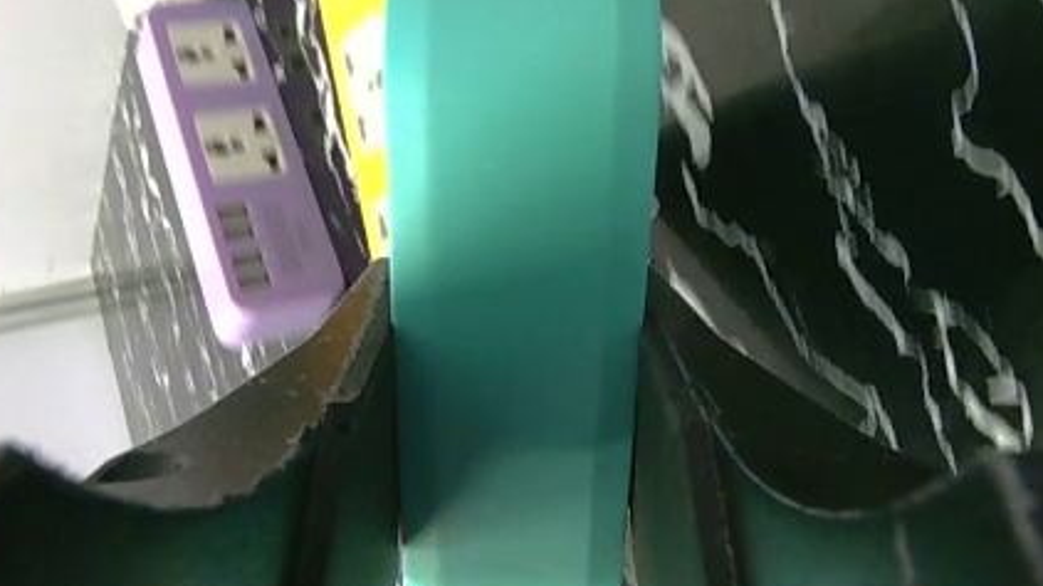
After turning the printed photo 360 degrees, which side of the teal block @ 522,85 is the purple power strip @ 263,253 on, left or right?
Left.
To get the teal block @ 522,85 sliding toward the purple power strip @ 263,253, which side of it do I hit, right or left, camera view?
Right.
